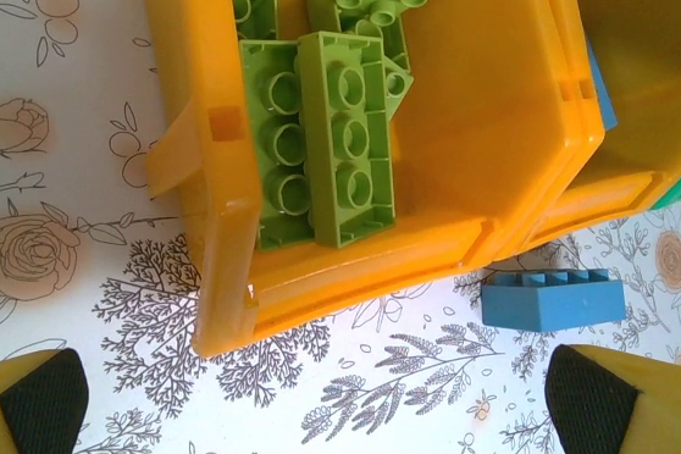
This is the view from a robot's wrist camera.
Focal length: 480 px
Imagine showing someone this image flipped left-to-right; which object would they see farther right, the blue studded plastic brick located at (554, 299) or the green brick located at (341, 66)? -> The green brick.
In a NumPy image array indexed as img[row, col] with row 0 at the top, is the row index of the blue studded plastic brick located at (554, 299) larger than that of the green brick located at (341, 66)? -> Yes.
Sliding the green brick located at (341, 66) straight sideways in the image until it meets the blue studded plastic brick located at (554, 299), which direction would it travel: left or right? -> Right.
